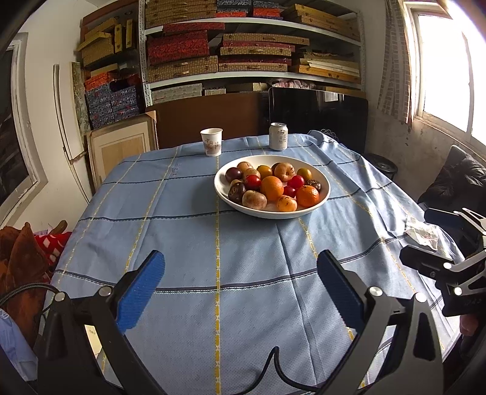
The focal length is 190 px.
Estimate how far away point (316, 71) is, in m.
1.143
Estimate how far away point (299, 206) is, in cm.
35.7
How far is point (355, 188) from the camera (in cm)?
40.7
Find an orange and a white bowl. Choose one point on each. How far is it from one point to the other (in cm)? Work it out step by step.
Orange: at (307, 198), depth ≈ 34.2 cm
White bowl: at (267, 159), depth ≈ 50.7 cm
Gap in the image plane ≈ 12.1 cm
Depth gap = 50.7 − 34.2 = 16.5 cm
Distance = √(gap in the image plane² + depth gap²) = √(12.1² + 16.5²) = 20.5 cm
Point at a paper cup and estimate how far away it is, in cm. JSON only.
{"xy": [211, 136], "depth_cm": 56.7}
